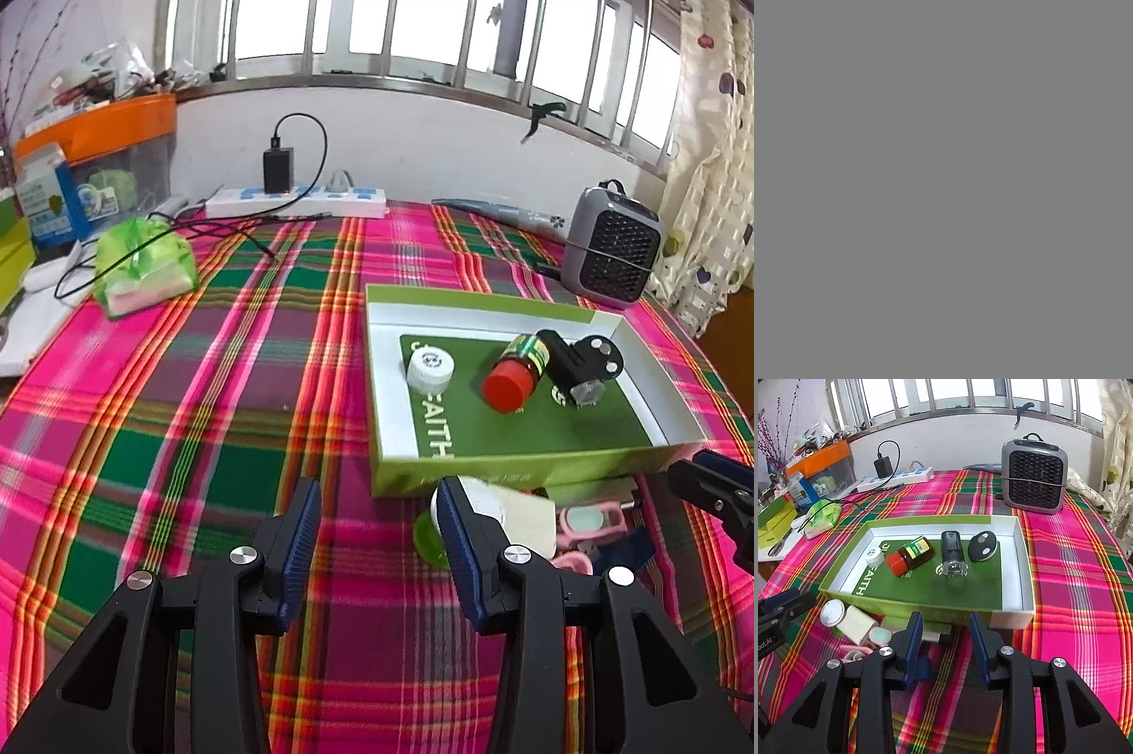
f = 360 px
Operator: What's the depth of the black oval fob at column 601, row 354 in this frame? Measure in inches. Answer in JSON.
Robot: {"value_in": 9.8}
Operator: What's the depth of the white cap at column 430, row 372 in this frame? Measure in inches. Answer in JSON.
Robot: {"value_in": 8.3}
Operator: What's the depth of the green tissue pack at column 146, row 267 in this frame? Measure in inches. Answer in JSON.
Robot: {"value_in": 9.8}
